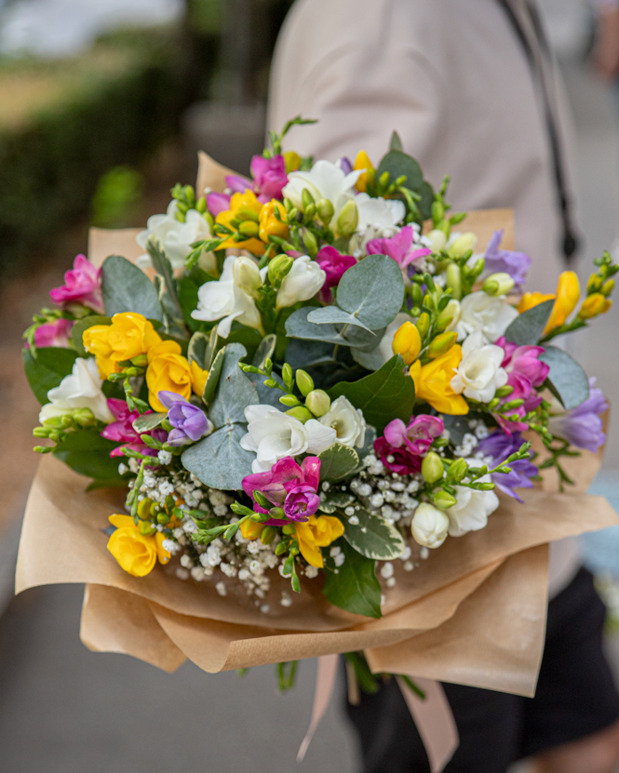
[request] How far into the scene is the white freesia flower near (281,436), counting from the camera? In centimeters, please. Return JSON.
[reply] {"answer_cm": 60.1}
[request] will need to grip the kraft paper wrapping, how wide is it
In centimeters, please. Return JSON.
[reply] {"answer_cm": 34.4}
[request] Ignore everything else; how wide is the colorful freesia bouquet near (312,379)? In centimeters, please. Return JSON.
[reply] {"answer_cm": 34.6}
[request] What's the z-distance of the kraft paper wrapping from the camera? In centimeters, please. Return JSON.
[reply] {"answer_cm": 69.2}
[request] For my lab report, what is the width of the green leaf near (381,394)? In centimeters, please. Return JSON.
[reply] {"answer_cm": 4.9}
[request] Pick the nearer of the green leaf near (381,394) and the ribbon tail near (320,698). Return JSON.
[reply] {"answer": "green leaf"}
